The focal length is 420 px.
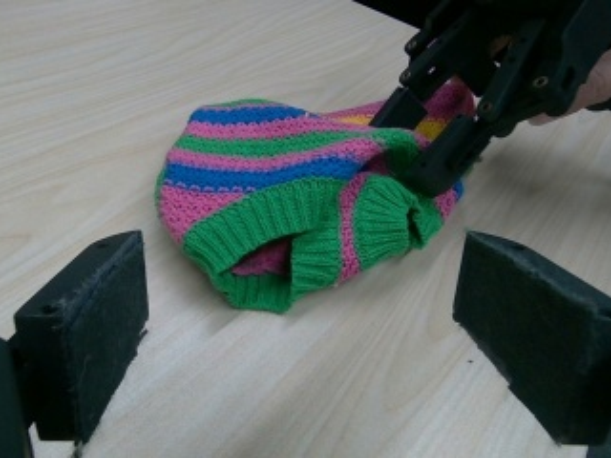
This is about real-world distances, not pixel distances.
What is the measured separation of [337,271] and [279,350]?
4.2cm

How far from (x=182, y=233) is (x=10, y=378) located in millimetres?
125

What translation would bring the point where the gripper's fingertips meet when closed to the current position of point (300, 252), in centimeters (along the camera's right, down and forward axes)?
(-0.1, 0.3, 7.0)

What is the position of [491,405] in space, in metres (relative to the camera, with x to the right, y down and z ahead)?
(0.077, 0.074, 0.180)

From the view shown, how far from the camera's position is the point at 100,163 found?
0.227m

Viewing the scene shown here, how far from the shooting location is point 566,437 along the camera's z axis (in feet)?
0.244

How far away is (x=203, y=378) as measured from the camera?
0.159m

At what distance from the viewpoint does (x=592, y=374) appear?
2.78 inches

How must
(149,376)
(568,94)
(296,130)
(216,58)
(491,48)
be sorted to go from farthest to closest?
(216,58) → (491,48) → (296,130) → (568,94) → (149,376)

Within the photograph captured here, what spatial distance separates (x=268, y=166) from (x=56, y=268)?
108 millimetres

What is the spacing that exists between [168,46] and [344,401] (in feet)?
1.015

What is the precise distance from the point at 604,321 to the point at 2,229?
0.730 ft

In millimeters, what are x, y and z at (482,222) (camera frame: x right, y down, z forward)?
(106, -4, 262)

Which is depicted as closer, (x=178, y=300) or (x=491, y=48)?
(x=178, y=300)

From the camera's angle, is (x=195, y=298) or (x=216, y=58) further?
(x=216, y=58)

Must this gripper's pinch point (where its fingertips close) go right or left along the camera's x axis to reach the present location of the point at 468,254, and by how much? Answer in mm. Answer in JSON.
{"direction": "right", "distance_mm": 38}

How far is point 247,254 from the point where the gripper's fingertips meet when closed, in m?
0.078

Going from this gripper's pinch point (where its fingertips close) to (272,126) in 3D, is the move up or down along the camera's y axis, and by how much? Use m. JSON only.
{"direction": "up", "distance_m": 0.062}

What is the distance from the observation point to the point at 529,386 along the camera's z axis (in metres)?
0.081

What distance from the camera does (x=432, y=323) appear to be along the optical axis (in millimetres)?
202

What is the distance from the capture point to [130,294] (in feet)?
0.274

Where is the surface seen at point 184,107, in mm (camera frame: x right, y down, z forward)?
(-84, -84, 281)

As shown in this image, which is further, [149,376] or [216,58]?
[216,58]

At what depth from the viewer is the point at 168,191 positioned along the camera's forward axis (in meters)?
0.189

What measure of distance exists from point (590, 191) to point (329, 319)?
0.771ft

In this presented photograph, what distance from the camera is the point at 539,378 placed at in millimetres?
79

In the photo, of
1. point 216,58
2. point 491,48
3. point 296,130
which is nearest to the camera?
point 296,130
